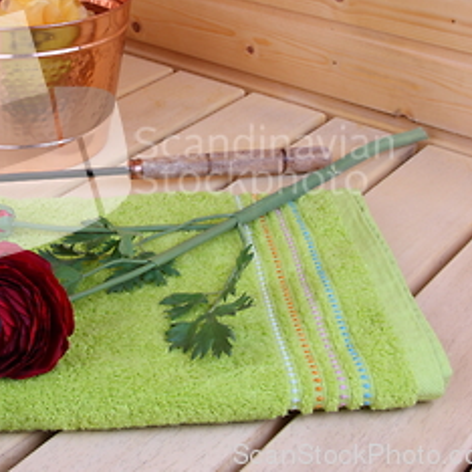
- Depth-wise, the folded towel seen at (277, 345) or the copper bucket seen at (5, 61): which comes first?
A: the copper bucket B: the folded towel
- B
